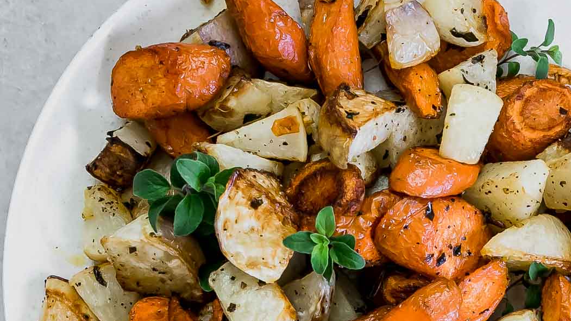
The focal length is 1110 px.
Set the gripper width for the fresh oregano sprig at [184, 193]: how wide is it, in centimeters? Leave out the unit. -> 3.4
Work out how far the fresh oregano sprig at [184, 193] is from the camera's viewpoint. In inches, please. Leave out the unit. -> 16.3
